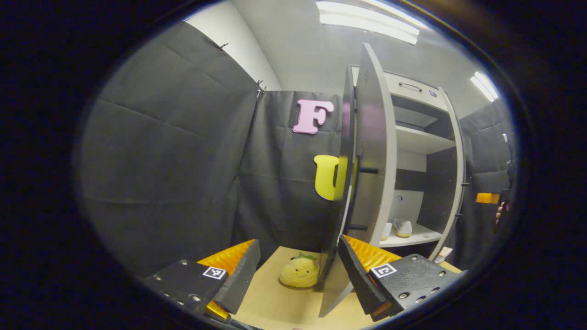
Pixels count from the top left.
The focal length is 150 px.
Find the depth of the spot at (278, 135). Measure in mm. 1062 millimeters
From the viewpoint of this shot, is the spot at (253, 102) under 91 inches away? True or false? true
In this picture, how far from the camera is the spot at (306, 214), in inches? 37.3 inches
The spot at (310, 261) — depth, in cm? 57.7 centimeters
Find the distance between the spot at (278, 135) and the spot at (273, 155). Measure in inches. 6.8 inches
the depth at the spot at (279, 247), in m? 0.966 meters
